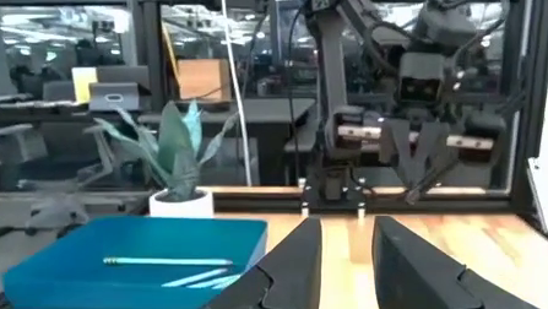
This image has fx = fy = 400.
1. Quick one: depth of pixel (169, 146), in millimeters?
593 mm
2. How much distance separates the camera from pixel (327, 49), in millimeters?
725 mm
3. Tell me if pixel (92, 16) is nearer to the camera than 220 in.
yes
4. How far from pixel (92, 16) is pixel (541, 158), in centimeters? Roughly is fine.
333 cm
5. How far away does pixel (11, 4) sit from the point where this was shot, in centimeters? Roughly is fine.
320 cm
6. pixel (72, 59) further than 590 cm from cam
no
